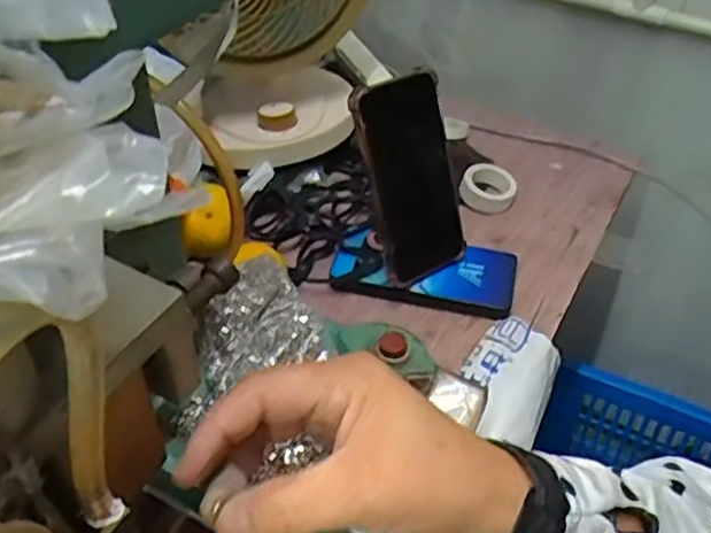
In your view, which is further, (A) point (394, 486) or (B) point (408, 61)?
(B) point (408, 61)

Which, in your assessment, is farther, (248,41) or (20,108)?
(248,41)

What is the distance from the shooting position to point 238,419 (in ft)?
0.808

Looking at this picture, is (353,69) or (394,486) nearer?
(394,486)

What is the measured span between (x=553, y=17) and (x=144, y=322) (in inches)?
33.58

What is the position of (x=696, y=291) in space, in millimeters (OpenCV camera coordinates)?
(501, 36, 1011)

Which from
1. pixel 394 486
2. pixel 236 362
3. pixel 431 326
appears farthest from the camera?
pixel 431 326

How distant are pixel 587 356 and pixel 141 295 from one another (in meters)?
1.131

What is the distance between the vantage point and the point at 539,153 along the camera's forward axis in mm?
770

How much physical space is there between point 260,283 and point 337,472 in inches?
10.24

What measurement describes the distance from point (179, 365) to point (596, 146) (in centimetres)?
66.3

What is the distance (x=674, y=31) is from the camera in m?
0.823

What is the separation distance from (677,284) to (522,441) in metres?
0.569

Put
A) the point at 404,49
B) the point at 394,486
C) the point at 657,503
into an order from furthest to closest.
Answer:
the point at 404,49 > the point at 657,503 > the point at 394,486

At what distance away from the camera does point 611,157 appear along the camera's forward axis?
76.5cm

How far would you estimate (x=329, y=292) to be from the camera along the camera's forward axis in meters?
0.617

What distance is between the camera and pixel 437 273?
608 mm

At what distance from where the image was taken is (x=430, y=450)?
0.241m

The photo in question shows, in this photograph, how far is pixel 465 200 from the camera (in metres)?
0.695

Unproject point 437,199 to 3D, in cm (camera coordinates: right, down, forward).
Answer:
(6.8, -5.6, 58.4)

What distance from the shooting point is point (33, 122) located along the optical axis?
0.120 m

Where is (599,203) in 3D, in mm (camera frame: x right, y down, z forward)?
(251, -65, 714)

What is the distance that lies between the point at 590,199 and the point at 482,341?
0.242m
